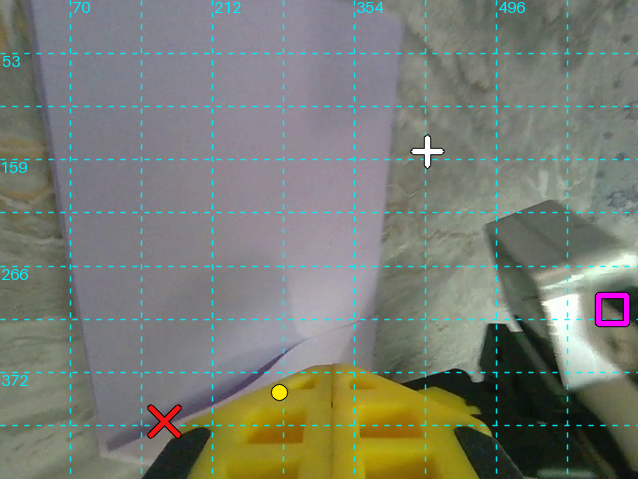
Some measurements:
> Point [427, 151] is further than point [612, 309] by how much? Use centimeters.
7.8 cm.
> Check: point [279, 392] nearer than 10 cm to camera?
Yes.
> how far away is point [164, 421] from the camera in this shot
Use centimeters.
9.6 cm.
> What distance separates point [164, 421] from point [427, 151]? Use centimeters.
13.5 cm.
